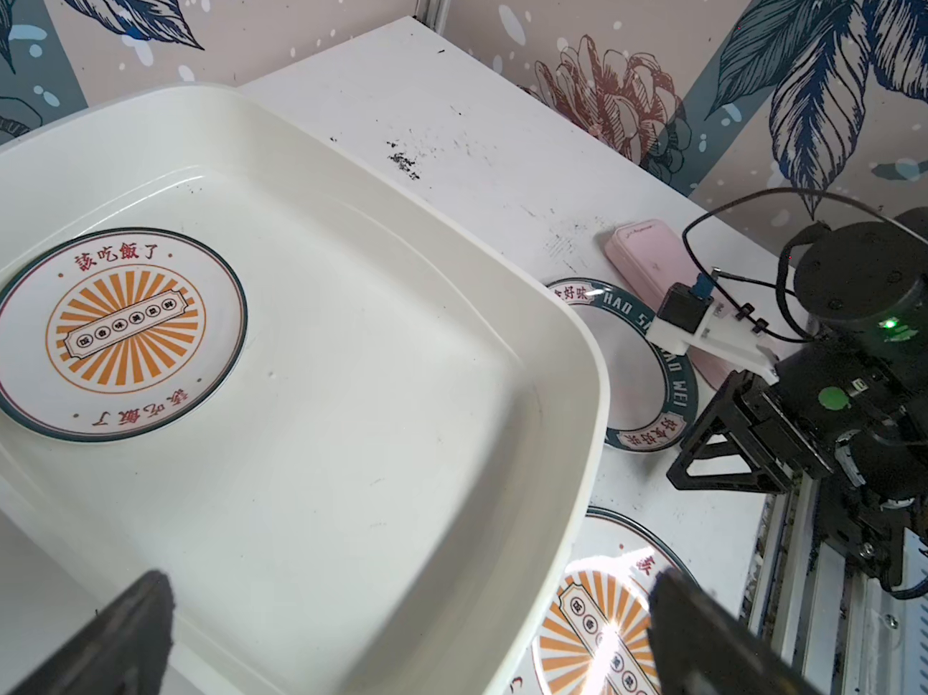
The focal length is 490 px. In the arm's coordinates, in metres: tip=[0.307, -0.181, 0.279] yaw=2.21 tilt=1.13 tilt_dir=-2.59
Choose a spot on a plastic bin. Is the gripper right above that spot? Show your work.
Plastic bin: pixel (395, 431)
Going straight down, the gripper lands at: (327, 678)
Error right in the image ≈ 0.042 m
Error up in the image ≈ 0.153 m
Image right, in the arm's axes = (cos(yaw), sin(yaw)) = (cos(2.21), sin(2.21)) = (-0.597, 0.803)
Image up, in the arm's axes = (-sin(yaw), cos(yaw)) = (-0.803, -0.597)
Move = error right × image right + error up × image up = 0.042 × (-0.597, 0.803) + 0.153 × (-0.803, -0.597) = (-0.148, -0.058) m
Target = tip + move = (0.307, -0.181) + (-0.148, -0.058) = (0.159, -0.239) m
Distance to move = √((-0.148)² + (-0.058)²) = 0.159 m
Lined up (within 0.02 m)? 0.159 ≥ 0.02, so no
